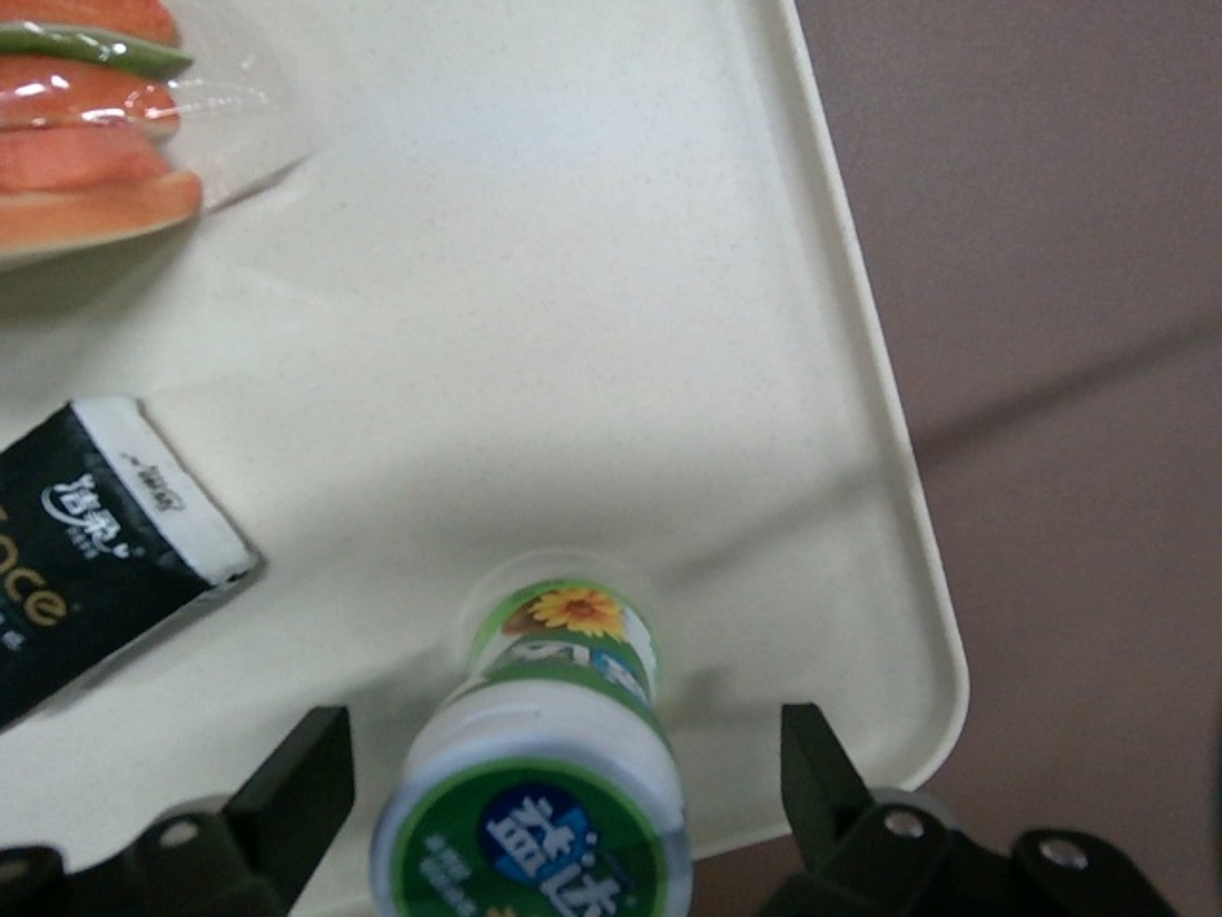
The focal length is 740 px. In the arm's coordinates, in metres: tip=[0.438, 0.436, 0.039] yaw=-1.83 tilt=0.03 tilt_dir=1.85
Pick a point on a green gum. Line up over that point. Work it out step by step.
Green gum: at (541, 814)
Spot straight below the gripper: (573, 712)
Error right in the picture ~ -0.001 m
Error up in the picture ~ 0.002 m
Picture right, in the arm's axes = (cos(yaw), sin(yaw)) = (cos(-1.83), sin(-1.83)) = (-0.256, -0.967)
Picture up, in the arm's axes = (-sin(yaw), cos(yaw)) = (0.967, -0.256)
Move = error right * picture right + error up * picture up = -0.001 * (-0.256, -0.967) + 0.002 * (0.967, -0.256) = (0.002, 0.000) m
Goal = tip + move = (0.438, 0.436) + (0.002, 0.000) = (0.440, 0.436) m
Distance to move = sqrt(0.002**2 + 0.000**2) = 0.002 m
Lined up before moving (within 0.02 m)? 0.002 < 0.02, so yes
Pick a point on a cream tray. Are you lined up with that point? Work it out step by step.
Cream tray: at (571, 285)
Spot straight below the gripper: (573, 712)
Error right in the picture ~ -0.002 m
Error up in the picture ~ 0.092 m
Picture right, in the arm's axes = (cos(yaw), sin(yaw)) = (cos(-1.83), sin(-1.83)) = (-0.256, -0.967)
Picture up, in the arm's axes = (-sin(yaw), cos(yaw)) = (0.967, -0.256)
Move = error right * picture right + error up * picture up = -0.002 * (-0.256, -0.967) + 0.092 * (0.967, -0.256) = (0.089, -0.022) m
Goal = tip + move = (0.438, 0.436) + (0.089, -0.022) = (0.527, 0.414) m
Distance to move = sqrt(0.089**2 + (-0.022)**2) = 0.092 m
Lined up (within 0.02 m)? 0.092 >= 0.02, so no
